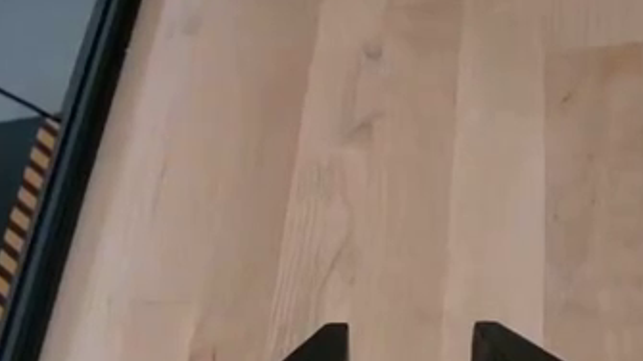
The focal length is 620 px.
Input: in the picture how much farther away point (56,68) is than point (166,70)
Answer in a sentence.
Output: That's about 156.5 centimeters.
Input: I want to know how far point (283,187) is from the camera. Tell me briefly.
Output: Approximately 36.0 centimeters.
Input: Measure how far point (336,315) and point (582,279) are from each other. Answer in a sentence.
Output: The distance is about 11.9 centimeters.
Input: How far is point (582,279) from where the picture was taken? Tell me briefly.
Output: 26.5 centimeters or so.
